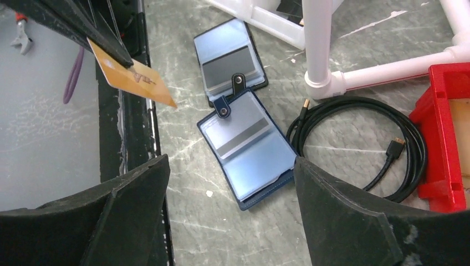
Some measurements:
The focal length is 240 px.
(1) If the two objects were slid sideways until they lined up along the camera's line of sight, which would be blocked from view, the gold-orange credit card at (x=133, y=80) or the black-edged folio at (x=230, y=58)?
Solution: the black-edged folio
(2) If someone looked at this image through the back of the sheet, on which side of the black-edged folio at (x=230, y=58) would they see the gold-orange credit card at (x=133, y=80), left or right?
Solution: right
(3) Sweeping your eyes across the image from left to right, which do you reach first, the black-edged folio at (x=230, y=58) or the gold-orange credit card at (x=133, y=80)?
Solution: the gold-orange credit card
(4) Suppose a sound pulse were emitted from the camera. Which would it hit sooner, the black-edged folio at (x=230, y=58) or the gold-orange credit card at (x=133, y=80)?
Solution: the gold-orange credit card
